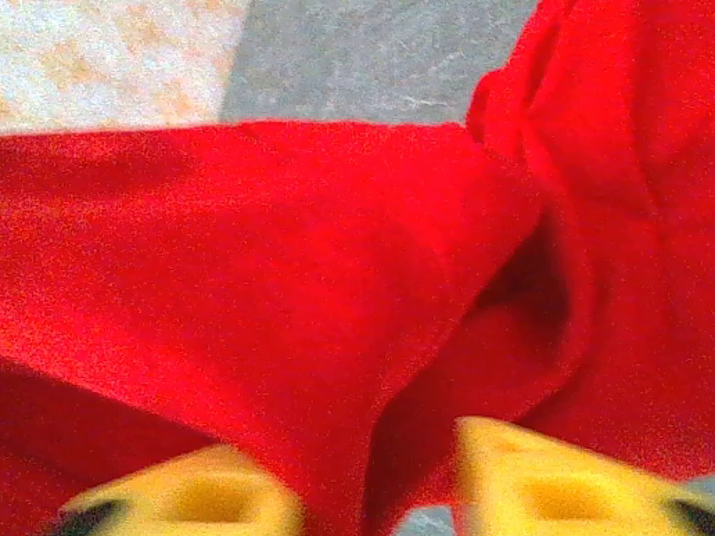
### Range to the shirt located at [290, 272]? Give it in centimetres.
10.8 centimetres.

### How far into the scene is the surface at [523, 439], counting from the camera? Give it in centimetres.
8.1 centimetres.

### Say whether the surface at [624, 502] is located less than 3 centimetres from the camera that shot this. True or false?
False.

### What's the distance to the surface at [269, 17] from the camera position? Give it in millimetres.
598 millimetres.

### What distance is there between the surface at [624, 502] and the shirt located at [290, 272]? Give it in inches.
2.7 inches.

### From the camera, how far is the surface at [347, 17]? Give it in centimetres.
47.3 centimetres.

